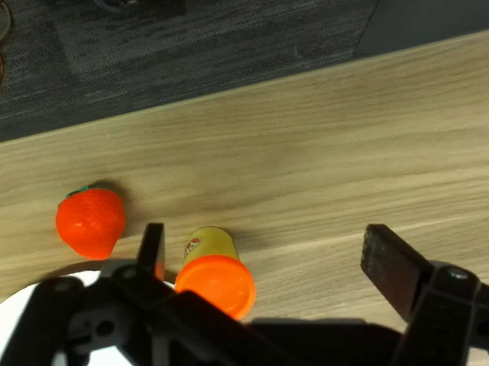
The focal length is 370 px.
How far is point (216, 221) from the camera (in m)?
0.278
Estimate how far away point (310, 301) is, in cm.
30.7
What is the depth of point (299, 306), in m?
0.309
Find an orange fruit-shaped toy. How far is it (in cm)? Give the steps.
Pixel: (89, 217)
Opposite edges: (73, 249), (107, 189)
Span in pixels = √((107 − 73)² + (249 − 189)²) = 69 px
Real span ≈ 4.4 cm
Distance = focal length × real span ÷ span in pixels = 370 × 4.4 ÷ 69 = 23.6 cm
